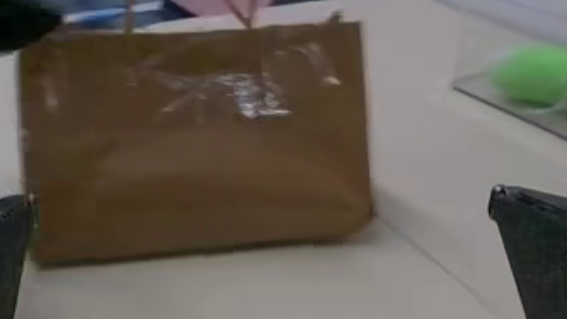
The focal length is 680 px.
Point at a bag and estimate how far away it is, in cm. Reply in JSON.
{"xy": [222, 139], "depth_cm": 37.7}
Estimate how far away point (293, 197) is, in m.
0.385
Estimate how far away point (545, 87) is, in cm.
54.3
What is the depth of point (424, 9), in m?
0.778
